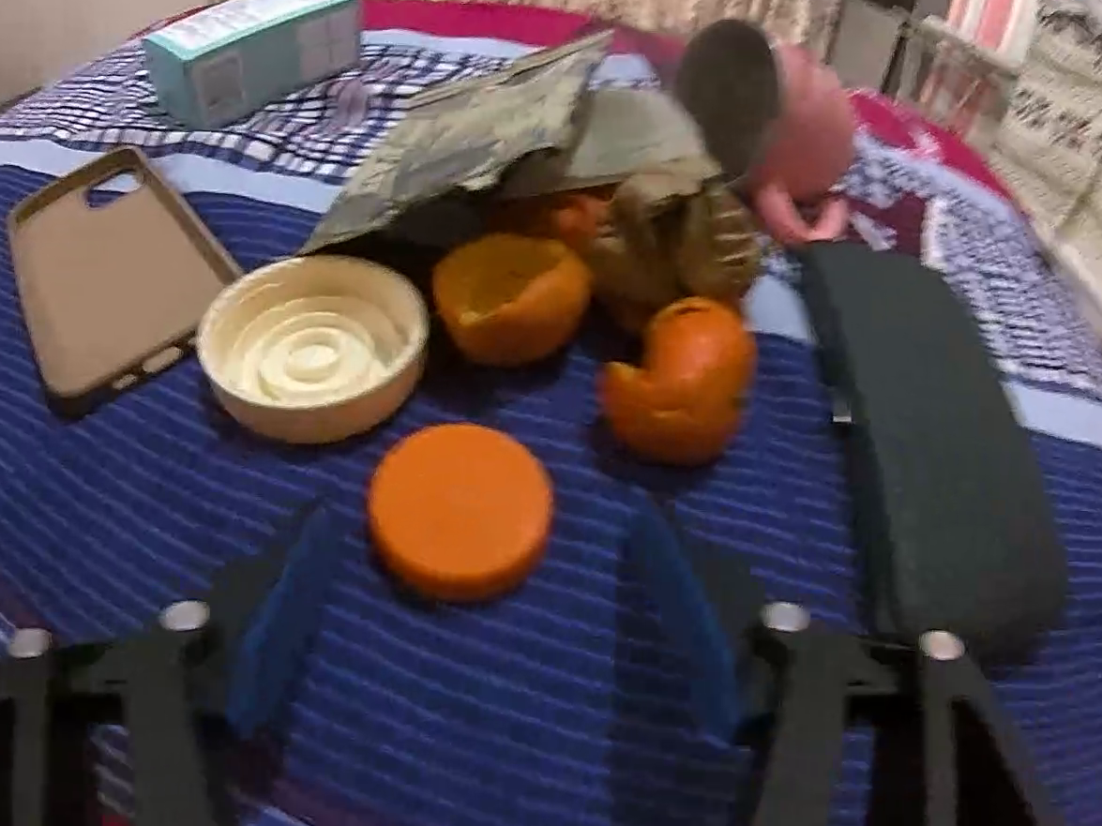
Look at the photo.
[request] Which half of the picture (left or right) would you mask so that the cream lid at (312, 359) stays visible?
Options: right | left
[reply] right
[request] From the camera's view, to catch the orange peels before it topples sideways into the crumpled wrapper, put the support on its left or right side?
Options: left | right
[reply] left
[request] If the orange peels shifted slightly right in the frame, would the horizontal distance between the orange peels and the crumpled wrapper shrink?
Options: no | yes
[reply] no
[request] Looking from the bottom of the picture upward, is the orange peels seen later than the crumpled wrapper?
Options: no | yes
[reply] no
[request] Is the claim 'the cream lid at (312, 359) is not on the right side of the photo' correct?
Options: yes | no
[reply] yes
